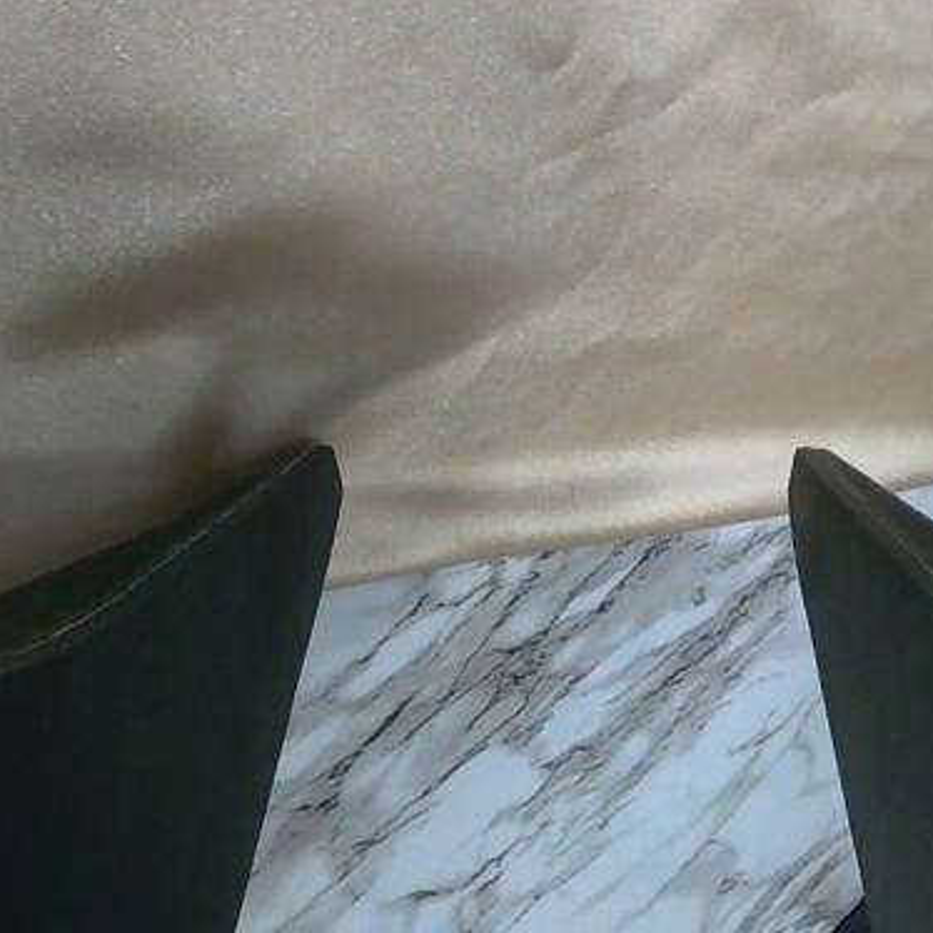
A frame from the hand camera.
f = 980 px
Prompt: Along the gripper's pointing direction, how far is the fingertip plane from the cloth at column 567, row 128 in centimeters?
Response: 4.7 centimeters

